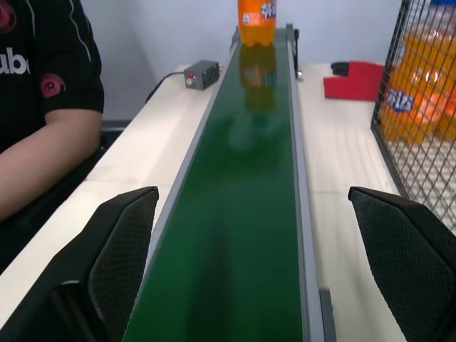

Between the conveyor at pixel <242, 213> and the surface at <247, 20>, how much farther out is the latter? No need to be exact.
Around 28 cm
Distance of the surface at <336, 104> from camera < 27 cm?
No
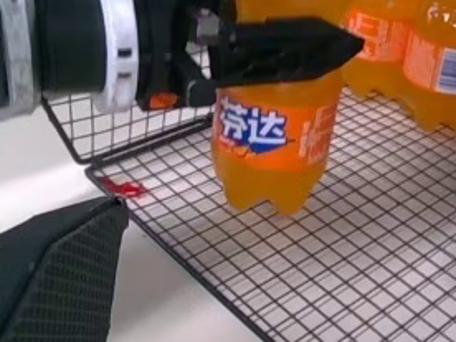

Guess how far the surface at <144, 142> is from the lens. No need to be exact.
Around 43 cm
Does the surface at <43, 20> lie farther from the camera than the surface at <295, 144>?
No
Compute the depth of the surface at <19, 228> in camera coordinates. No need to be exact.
Around 9 cm
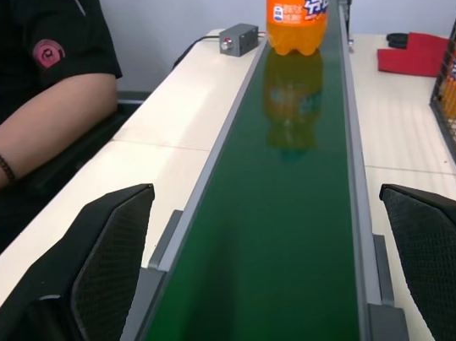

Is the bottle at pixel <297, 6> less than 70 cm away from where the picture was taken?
Yes
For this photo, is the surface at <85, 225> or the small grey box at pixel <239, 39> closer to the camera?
The surface at <85, 225>
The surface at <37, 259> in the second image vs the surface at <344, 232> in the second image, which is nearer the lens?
The surface at <37, 259> in the second image
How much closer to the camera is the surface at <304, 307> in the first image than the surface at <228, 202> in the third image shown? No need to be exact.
5 cm
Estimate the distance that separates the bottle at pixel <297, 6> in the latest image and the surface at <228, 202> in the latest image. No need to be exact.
Around 23 cm
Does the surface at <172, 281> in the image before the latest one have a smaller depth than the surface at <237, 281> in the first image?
No
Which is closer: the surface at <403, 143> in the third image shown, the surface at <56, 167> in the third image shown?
The surface at <403, 143> in the third image shown
